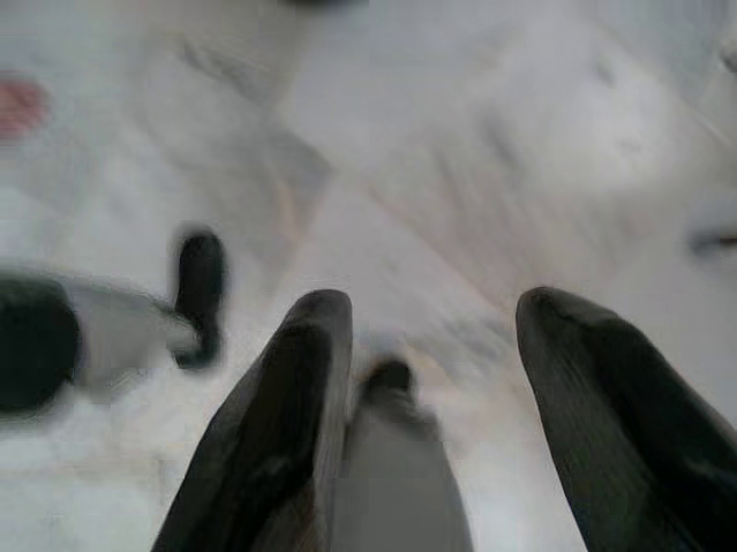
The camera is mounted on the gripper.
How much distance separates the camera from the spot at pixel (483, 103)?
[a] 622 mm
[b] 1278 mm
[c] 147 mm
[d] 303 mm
a
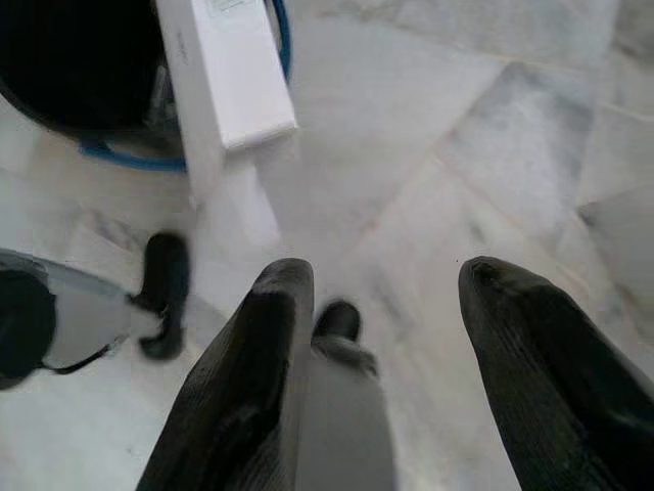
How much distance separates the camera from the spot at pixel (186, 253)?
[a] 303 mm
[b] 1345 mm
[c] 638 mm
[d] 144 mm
c
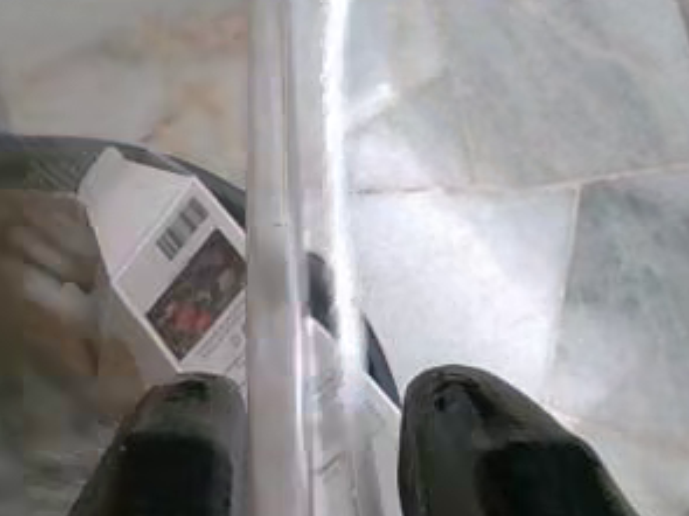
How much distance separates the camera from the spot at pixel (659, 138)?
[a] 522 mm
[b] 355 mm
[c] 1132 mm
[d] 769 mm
d
